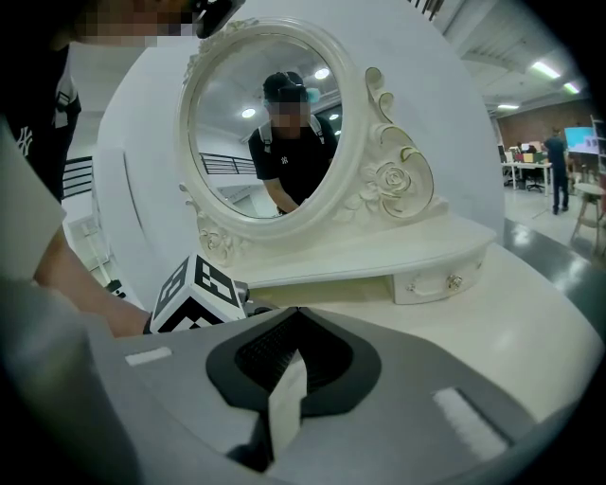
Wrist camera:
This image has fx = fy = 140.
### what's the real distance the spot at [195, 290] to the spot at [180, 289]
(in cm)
Roughly 1.4 centimeters.

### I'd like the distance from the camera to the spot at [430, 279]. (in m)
0.161 meters.

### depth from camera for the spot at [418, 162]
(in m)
0.201 meters from the camera.

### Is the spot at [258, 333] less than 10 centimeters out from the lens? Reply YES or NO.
YES

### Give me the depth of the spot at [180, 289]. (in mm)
85 millimeters or so.

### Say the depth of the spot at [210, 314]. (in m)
Its depth is about 0.091 meters.

